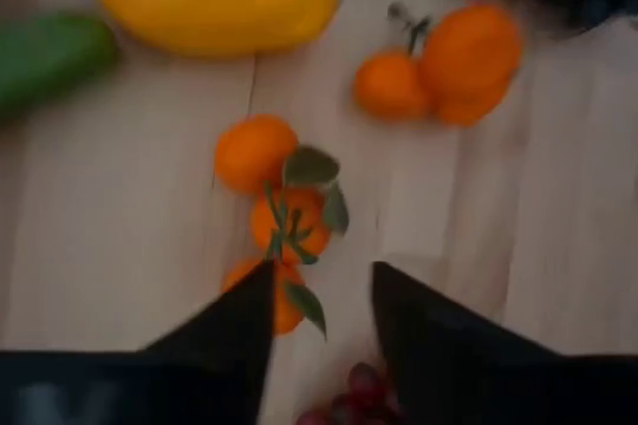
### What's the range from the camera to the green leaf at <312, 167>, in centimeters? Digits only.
17.4

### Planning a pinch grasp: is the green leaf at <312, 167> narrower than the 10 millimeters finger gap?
No.

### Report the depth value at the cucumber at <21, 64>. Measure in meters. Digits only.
0.170

